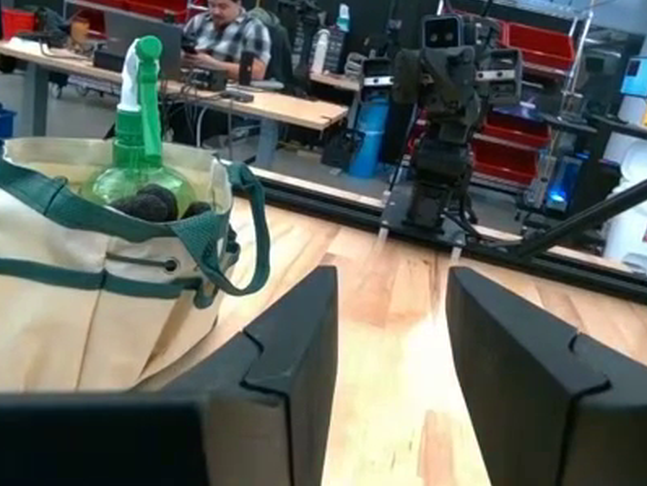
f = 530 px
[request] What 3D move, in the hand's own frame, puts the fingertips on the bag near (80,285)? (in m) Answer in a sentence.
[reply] In the end effector's frame, the offset from the fingertips to the bag near (80,285) is 0.155m left, 0.083m down and 0.153m forward.
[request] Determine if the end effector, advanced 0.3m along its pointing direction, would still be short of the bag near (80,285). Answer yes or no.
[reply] No
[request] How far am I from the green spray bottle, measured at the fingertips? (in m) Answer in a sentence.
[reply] Measured at the fingertips, my distance to the green spray bottle is 0.305m.
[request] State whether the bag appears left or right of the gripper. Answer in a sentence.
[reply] To center on the bag, the arm must translate left.
